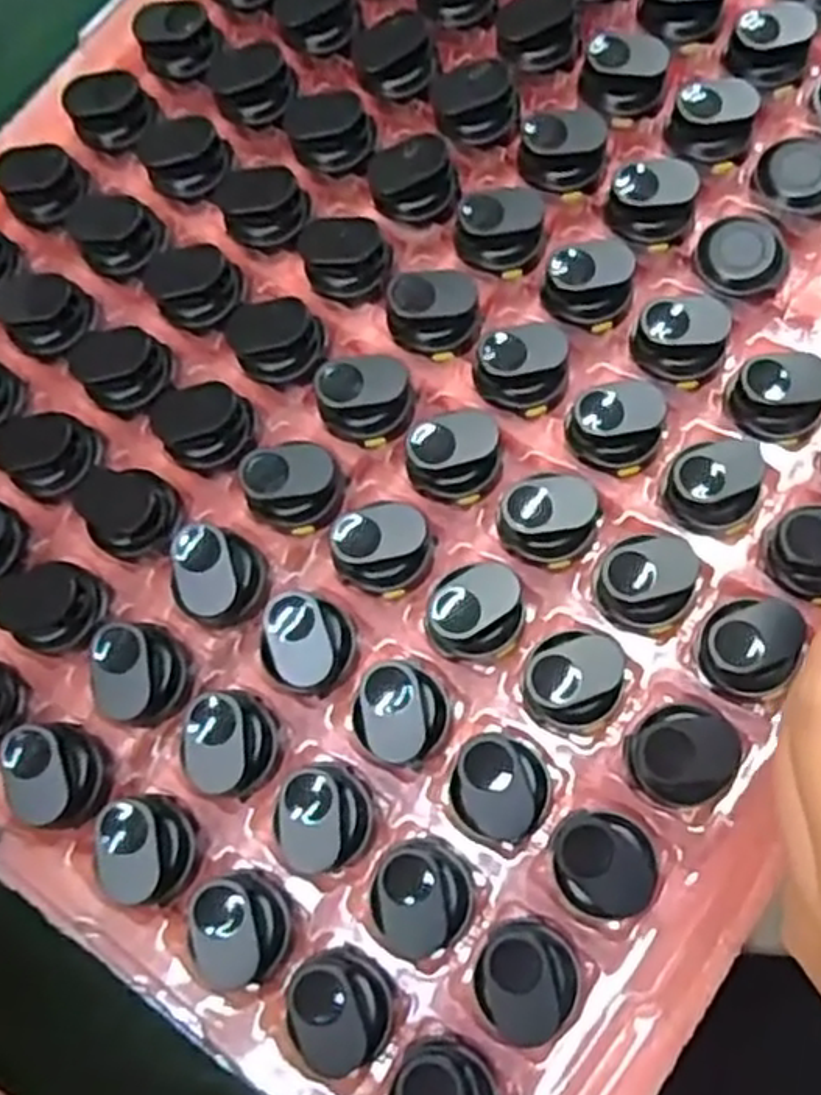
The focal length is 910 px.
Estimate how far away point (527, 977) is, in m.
0.24
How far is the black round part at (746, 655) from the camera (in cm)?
26.3
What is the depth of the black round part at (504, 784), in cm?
25.8
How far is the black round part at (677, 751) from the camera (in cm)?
25.4
